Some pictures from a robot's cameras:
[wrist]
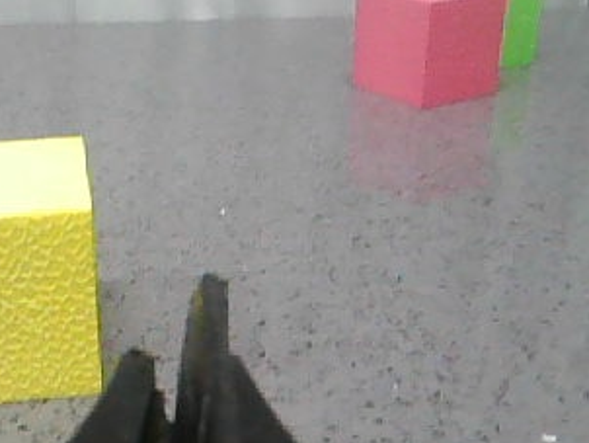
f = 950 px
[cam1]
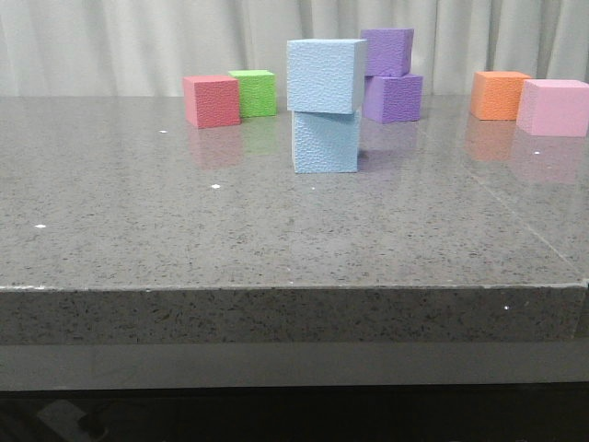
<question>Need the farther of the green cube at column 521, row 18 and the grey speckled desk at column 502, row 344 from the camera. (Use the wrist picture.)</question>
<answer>The green cube is the more distant one.</answer>
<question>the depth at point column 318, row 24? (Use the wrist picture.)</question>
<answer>76.1 cm or so.</answer>
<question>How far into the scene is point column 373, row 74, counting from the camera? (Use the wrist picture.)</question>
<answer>Around 57.9 cm.</answer>
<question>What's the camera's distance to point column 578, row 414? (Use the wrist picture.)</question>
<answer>Roughly 28.5 cm.</answer>
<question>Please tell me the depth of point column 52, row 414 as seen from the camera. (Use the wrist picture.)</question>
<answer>About 27.3 cm from the camera.</answer>
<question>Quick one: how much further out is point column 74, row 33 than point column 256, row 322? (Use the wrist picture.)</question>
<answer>Around 39.1 cm, I think.</answer>
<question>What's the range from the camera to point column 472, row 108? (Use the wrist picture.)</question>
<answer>55.9 cm.</answer>
